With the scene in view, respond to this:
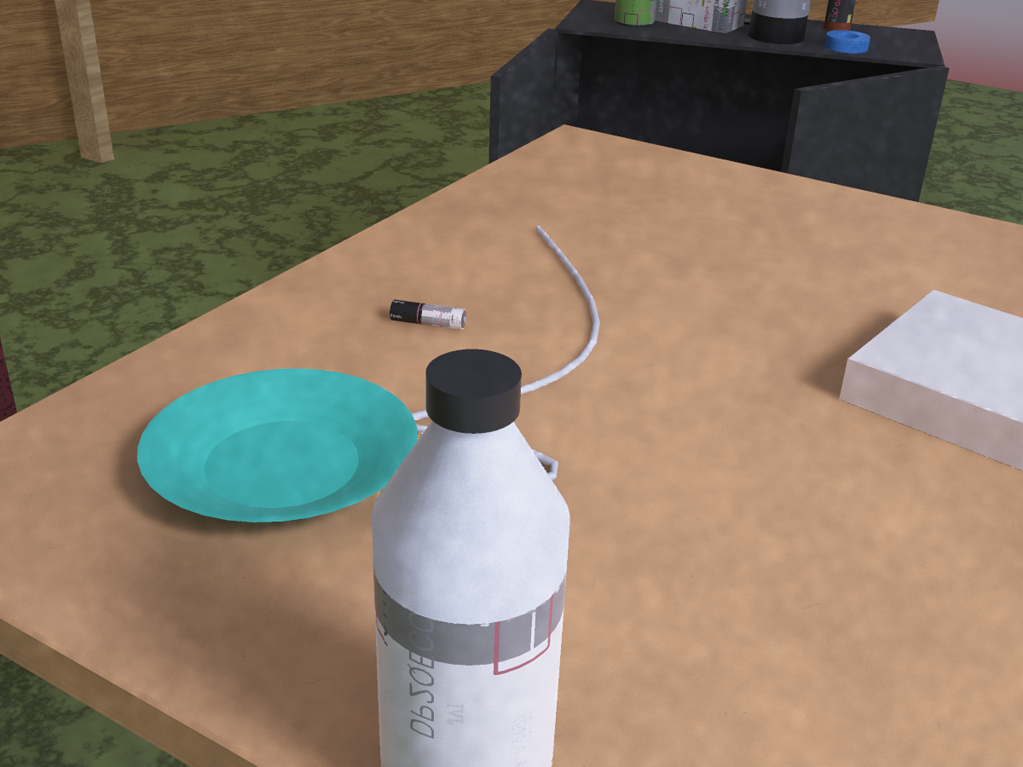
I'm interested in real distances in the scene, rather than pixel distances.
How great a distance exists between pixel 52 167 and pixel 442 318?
10.630 feet

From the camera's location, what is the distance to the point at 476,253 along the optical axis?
871 mm

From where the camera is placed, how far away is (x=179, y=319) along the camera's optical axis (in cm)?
275.8

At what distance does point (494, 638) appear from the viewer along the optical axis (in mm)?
368

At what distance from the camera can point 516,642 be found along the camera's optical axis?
0.373 meters

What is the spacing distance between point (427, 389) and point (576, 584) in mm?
224

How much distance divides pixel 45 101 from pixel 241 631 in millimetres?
3672

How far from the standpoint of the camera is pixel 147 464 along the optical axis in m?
0.585

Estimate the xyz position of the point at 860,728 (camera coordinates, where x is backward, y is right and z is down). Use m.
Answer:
(-0.474, 0.146, 0.144)

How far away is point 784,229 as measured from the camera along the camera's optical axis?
931mm

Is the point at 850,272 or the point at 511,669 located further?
the point at 850,272

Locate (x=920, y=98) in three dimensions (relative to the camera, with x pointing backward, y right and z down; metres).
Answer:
(-1.689, 0.609, -0.425)

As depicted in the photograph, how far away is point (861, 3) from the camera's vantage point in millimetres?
5447

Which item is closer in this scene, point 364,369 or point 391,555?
point 391,555

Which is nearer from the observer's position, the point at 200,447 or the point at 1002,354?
the point at 200,447

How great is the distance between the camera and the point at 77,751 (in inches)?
64.03

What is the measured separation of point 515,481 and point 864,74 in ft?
5.874
